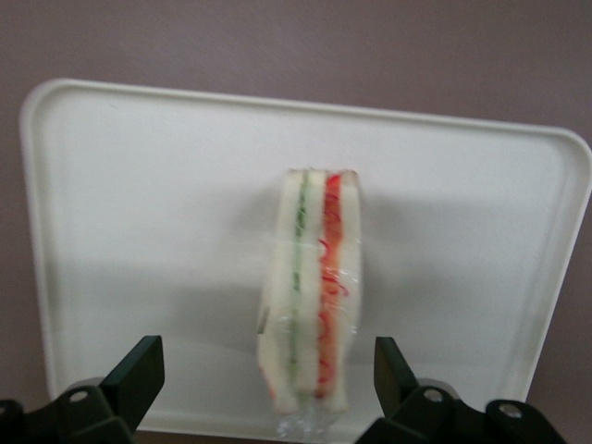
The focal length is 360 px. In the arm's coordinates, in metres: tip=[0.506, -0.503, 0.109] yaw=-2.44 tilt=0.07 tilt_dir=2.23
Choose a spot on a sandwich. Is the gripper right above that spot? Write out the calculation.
Sandwich: at (314, 306)
Spot straight below the gripper: (275, 314)
Offset right in the image ~ 0.019 m
Offset up in the image ~ 0.004 m
Image right, in the arm's axes = (cos(yaw), sin(yaw)) = (cos(-2.44), sin(-2.44)) = (-0.764, -0.645)
Image up, in the arm's axes = (-sin(yaw), cos(yaw)) = (0.645, -0.764)
Move = offset right * image right + offset up * image up = 0.019 * (-0.764, -0.645) + 0.004 * (0.645, -0.764) = (-0.012, -0.015) m
Goal = tip + move = (0.506, -0.503) + (-0.012, -0.015) = (0.494, -0.518) m
Length of the move = sqrt((-0.012)**2 + (-0.015)**2) = 0.019 m
Lined up (within 0.02 m)? 0.019 < 0.02, so yes
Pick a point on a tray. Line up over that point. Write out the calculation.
Tray: at (139, 203)
Spot straight below the gripper: (275, 314)
Offset right in the image ~ -0.100 m
Offset up in the image ~ 0.048 m
Image right, in the arm's axes = (cos(yaw), sin(yaw)) = (cos(-2.44), sin(-2.44)) = (-0.764, -0.645)
Image up, in the arm's axes = (-sin(yaw), cos(yaw)) = (0.645, -0.764)
Move = offset right * image right + offset up * image up = -0.100 * (-0.764, -0.645) + 0.048 * (0.645, -0.764) = (0.107, 0.028) m
Goal = tip + move = (0.506, -0.503) + (0.107, 0.028) = (0.613, -0.475) m
Length of the move = sqrt(0.107**2 + 0.028**2) = 0.111 m
Lined up already (within 0.02 m)? 0.111 >= 0.02, so no
